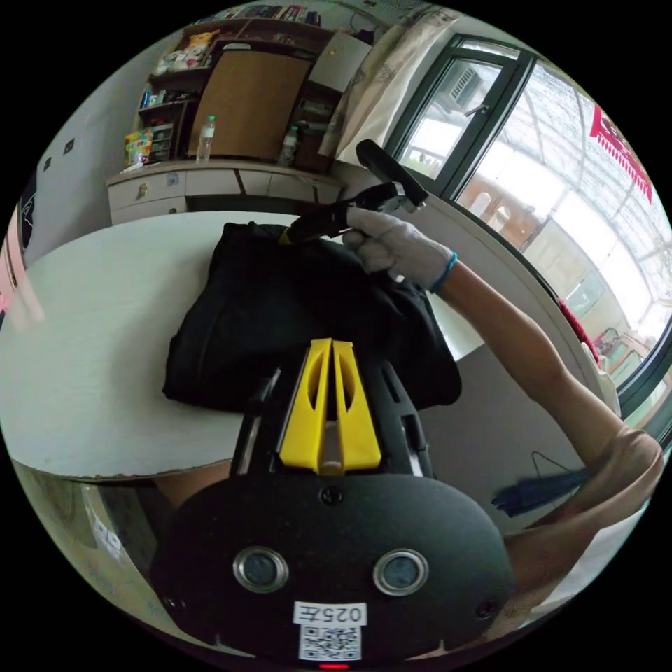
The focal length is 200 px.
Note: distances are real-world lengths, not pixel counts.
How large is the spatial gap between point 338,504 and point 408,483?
0.021m

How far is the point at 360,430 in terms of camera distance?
6.9cm

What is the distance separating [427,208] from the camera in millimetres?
738

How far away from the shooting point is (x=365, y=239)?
0.208 meters

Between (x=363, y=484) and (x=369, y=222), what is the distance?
0.719 feet

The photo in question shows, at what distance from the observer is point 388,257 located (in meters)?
0.205

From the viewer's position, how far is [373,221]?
0.600 ft

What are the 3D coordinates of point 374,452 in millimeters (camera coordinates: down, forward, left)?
(39, 62, -13)

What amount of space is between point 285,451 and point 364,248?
0.212m

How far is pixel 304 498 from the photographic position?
44 millimetres

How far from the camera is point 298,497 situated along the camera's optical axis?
0.044 meters

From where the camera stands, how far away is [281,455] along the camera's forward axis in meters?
0.060

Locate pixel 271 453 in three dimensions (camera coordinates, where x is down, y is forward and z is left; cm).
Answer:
(3.9, 6.0, 2.3)

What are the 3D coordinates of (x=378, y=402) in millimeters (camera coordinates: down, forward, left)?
(26, 80, -17)

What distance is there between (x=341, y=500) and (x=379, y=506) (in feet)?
0.034

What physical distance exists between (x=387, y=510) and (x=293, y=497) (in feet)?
0.086

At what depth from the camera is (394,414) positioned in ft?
0.245
